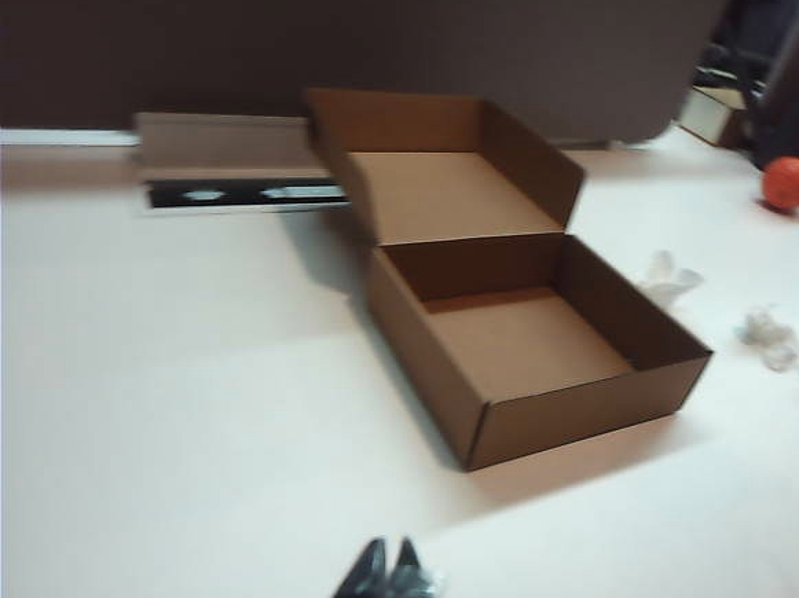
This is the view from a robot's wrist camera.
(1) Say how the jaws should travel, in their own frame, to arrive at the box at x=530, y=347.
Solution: Right by 0.072 m, down by 0.204 m, forward by 0.388 m
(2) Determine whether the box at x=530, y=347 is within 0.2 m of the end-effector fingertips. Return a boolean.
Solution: False
